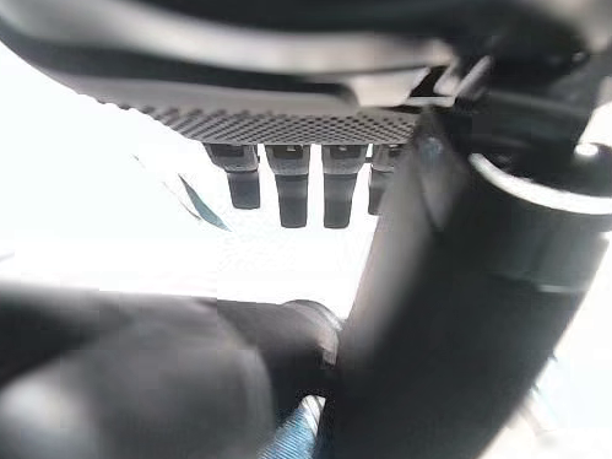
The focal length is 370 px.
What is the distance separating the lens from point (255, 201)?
0.182 metres

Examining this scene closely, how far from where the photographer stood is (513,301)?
2.35 inches

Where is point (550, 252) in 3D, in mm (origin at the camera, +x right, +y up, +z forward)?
(37, -4, 56)

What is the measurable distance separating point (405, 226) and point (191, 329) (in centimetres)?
5.9

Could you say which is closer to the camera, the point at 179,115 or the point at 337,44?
the point at 337,44

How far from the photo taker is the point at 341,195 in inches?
6.68

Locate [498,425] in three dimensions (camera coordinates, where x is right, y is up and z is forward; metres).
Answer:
(0.049, -0.050, 0.090)

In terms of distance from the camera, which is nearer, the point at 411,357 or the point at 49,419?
the point at 49,419

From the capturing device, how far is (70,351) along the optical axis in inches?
2.70

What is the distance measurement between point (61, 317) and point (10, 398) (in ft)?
0.051

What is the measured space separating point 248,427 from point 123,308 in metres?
0.044

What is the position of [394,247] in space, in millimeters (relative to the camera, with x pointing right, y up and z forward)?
(17, -3, 71)

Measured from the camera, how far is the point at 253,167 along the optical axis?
0.161 metres

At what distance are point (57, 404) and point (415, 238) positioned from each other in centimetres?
7.0

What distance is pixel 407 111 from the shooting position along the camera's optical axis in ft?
0.266

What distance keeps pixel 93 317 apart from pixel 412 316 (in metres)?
0.065

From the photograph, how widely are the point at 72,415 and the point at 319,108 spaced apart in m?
0.073

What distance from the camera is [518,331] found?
0.064 m

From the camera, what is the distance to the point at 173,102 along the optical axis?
0.072 metres

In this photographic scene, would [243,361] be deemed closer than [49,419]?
No

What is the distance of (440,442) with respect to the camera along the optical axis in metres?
0.096
